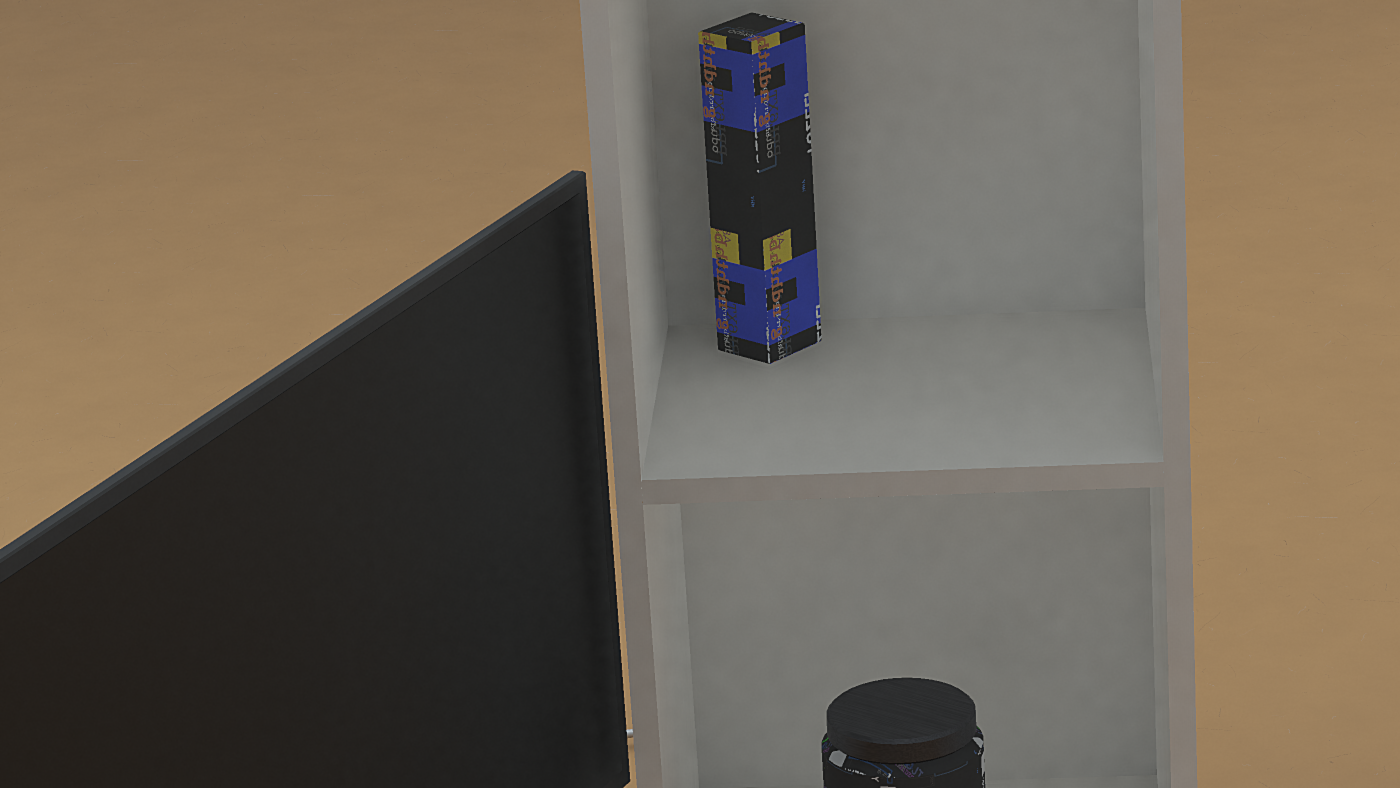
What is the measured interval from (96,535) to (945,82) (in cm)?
71.3

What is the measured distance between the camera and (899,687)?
236.3cm

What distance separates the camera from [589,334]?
2.225 metres

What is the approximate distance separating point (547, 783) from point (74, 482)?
94.5cm

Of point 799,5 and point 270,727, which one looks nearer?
point 270,727

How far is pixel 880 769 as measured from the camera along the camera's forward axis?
7.578 ft

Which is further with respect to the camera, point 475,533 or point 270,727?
point 475,533

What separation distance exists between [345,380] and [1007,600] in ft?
2.000

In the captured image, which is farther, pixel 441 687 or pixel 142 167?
pixel 142 167

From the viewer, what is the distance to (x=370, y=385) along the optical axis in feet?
6.659

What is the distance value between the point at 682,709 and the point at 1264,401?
79.3 centimetres

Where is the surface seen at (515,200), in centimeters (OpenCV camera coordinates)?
(-15.4, -16.1, 362.5)

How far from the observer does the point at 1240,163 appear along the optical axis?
360.1 cm

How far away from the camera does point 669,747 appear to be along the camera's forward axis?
7.720 feet

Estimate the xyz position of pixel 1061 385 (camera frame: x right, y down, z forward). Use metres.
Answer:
(0.193, -0.005, 2.326)

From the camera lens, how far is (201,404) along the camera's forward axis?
322.7 cm

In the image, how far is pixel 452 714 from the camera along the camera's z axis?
213.8cm
